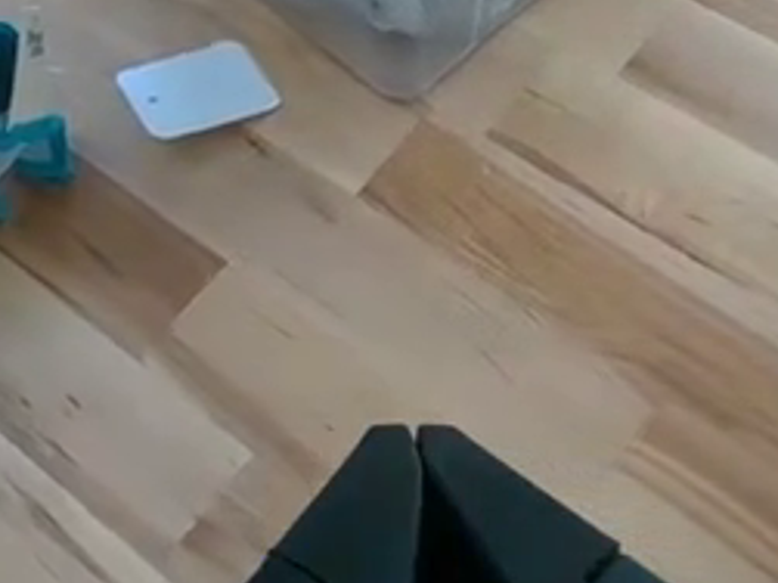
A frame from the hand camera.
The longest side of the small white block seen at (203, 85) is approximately 0.050 m.
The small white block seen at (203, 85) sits 0.363 m from the camera.
